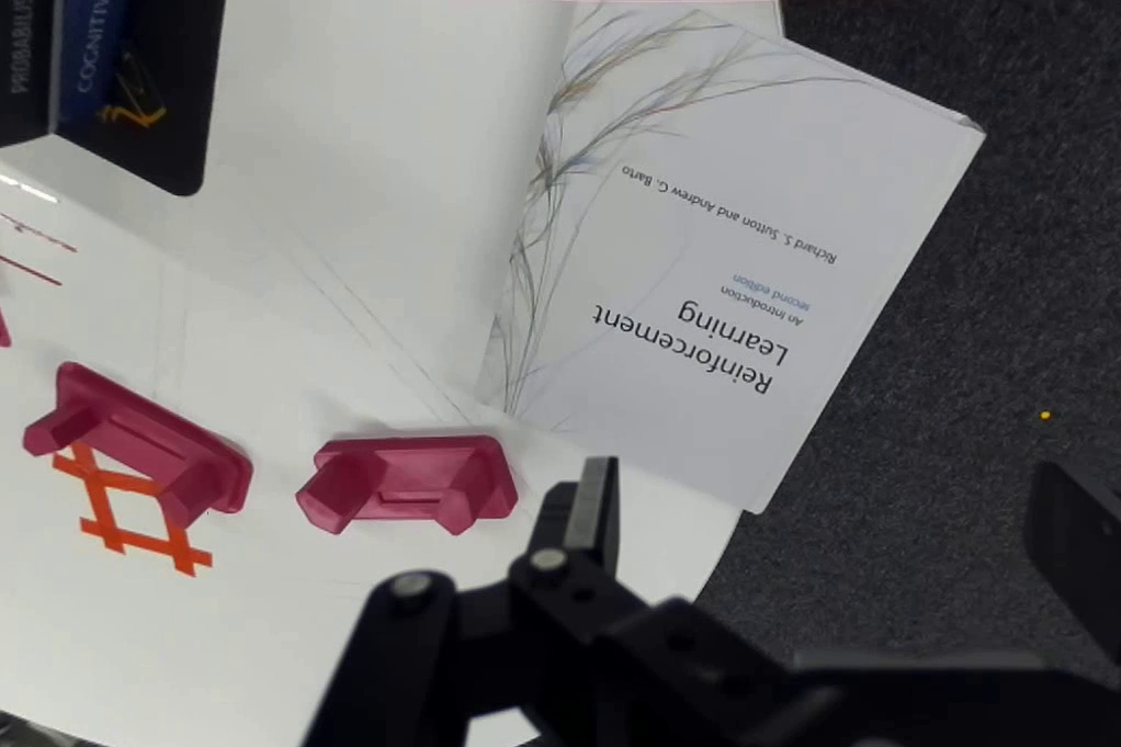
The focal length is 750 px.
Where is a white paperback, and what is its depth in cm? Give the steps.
Pixel: (750, 171)
Opposite edges: (531, 181), (872, 323)
Size in the image = √((872 - 531)² + (323 - 181)²) = 369 px
Actual size ≈ 18.1 cm
Distance from the camera = focal length × actual size / size in the image = 750 × 18.1 / 369 = 36.8 cm
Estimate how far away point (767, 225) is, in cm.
35.4
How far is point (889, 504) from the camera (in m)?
1.408
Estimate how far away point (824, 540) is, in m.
1.477
